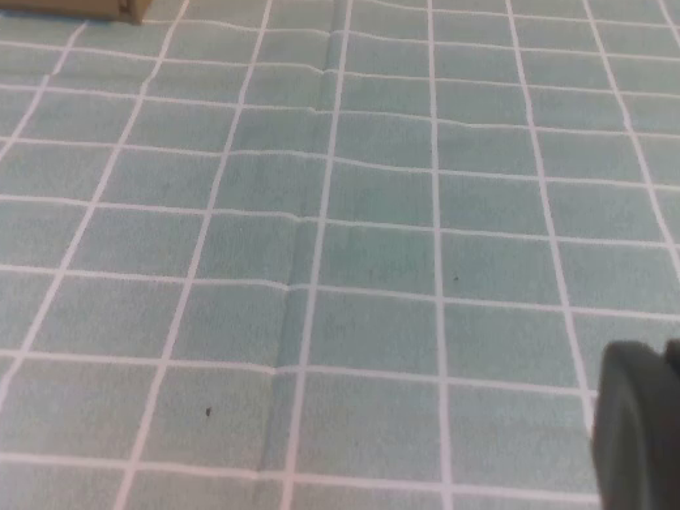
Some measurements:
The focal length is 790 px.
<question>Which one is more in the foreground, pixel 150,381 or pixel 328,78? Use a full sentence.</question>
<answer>Pixel 150,381 and pixel 328,78 differ in depth, and the closer of them is pixel 150,381.</answer>
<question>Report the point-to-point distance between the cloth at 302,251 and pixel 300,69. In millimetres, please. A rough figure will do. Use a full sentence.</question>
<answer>Pixel 300,69 lies at a distance from the cloth at 302,251 of about 137 mm.</answer>
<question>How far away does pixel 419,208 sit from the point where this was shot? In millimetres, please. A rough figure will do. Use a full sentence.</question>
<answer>The photo places pixel 419,208 at a depth of 336 mm.</answer>
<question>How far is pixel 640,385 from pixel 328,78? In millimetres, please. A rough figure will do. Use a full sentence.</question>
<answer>The direct distance between pixel 640,385 and pixel 328,78 works out to 330 mm.</answer>
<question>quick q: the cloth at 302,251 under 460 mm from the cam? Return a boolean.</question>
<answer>true</answer>
